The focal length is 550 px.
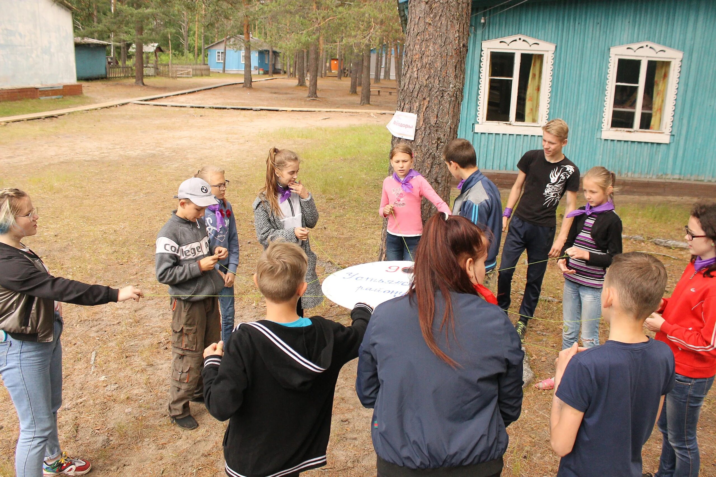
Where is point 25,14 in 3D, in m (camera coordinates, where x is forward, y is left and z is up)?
(23.98, 14.54, 9.78)

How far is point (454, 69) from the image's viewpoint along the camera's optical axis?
4.77m

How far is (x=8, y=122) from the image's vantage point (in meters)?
17.0

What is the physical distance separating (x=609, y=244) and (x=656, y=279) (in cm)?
184

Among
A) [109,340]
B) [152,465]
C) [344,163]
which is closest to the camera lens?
[152,465]

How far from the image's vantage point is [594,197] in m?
3.68

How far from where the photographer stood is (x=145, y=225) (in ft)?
25.5

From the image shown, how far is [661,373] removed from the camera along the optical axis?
194 centimetres

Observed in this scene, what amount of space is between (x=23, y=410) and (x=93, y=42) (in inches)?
1592

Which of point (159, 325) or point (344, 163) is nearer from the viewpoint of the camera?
point (159, 325)

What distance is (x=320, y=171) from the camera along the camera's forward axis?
1176 cm

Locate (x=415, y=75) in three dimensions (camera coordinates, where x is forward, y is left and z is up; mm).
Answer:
(4840, -507, 1436)

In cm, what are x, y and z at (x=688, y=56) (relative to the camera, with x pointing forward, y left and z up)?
(962, -580, 320)

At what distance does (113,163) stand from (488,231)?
11363mm

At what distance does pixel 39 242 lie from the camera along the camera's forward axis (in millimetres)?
6797

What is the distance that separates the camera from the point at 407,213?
14.7 feet

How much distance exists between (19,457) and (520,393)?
2.37 meters

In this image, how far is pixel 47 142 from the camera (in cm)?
1408

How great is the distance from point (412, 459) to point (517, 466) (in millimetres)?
1783

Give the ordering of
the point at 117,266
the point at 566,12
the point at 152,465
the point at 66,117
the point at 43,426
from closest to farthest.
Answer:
the point at 43,426, the point at 152,465, the point at 117,266, the point at 566,12, the point at 66,117

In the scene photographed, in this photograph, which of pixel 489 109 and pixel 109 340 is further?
pixel 489 109

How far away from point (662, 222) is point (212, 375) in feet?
27.4

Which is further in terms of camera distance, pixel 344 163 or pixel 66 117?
pixel 66 117
